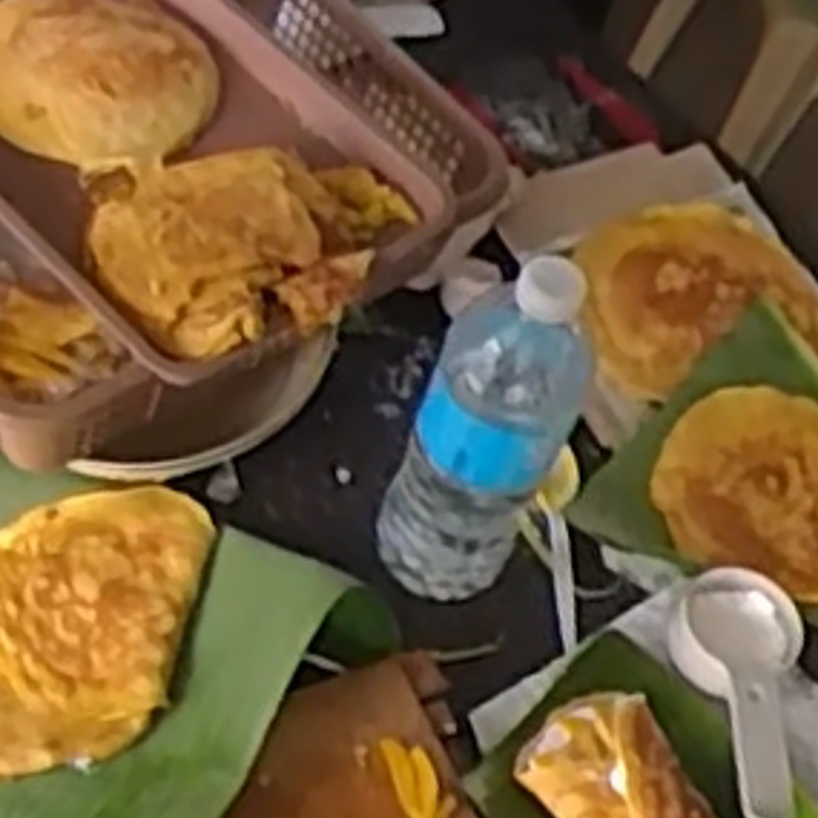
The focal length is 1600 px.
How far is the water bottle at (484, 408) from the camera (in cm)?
86.1
